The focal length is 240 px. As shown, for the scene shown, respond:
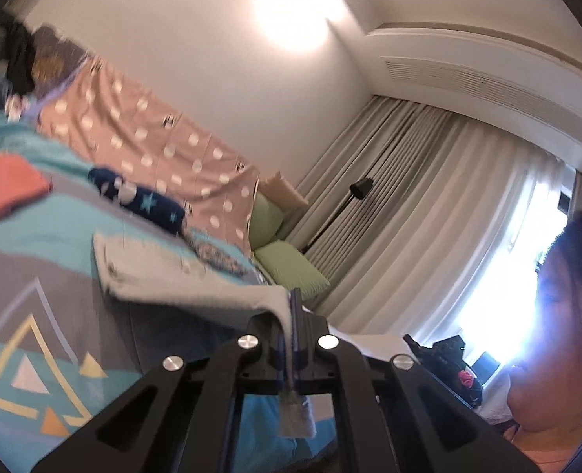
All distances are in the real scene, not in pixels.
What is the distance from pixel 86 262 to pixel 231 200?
1253mm

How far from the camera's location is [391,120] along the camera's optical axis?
1.85 metres

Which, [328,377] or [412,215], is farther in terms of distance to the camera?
[412,215]

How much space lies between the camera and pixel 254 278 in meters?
1.01

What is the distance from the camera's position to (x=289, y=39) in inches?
54.26

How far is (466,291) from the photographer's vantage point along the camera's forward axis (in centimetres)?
114.6

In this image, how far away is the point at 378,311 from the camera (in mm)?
1415

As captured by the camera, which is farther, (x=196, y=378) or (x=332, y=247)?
(x=332, y=247)

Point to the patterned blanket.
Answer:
(30, 304)

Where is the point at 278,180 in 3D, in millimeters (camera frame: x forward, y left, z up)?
(1746, 89, 413)

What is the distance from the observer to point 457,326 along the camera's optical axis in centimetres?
112.7

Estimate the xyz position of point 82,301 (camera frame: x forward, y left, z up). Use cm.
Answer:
(23.5, 29.1, -9.4)

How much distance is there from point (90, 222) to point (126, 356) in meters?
0.32

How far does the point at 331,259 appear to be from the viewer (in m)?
1.68

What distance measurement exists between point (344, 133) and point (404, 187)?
859 millimetres

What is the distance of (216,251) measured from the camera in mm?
773

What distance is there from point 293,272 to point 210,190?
715 mm

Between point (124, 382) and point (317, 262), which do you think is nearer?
point (124, 382)

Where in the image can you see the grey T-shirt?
(191, 289)
